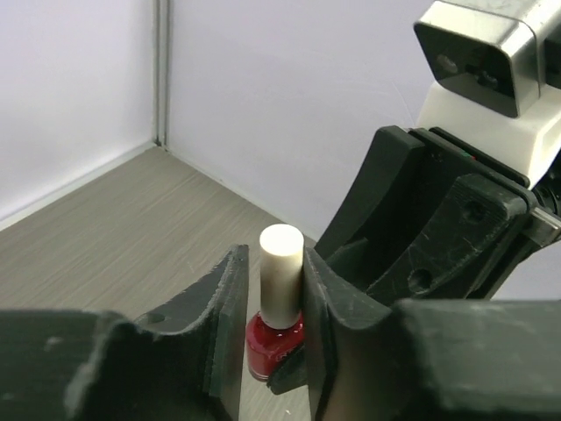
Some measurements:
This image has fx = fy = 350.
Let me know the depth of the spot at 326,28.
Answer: About 58.8 cm.
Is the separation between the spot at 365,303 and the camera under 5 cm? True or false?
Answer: False.
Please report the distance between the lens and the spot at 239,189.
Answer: About 85.9 cm.
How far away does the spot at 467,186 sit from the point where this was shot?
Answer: About 12.3 cm.
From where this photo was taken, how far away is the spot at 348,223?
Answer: About 16.2 cm.
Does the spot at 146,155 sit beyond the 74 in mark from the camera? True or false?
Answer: False.
